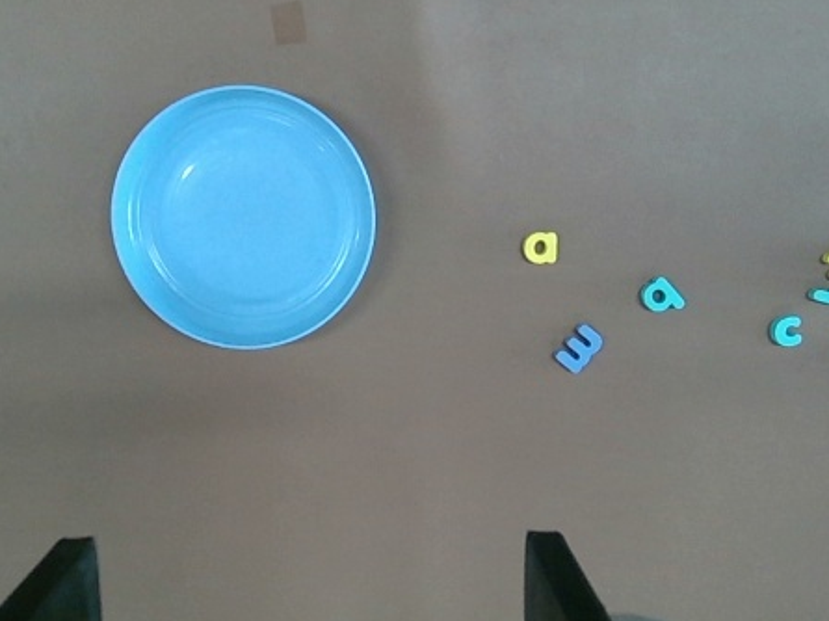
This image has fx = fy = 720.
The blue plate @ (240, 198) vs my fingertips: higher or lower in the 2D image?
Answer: higher
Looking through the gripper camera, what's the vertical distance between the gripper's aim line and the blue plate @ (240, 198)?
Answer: up 8.7 cm
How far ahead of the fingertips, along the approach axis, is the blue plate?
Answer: 40.0 cm
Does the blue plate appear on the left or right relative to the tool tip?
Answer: left
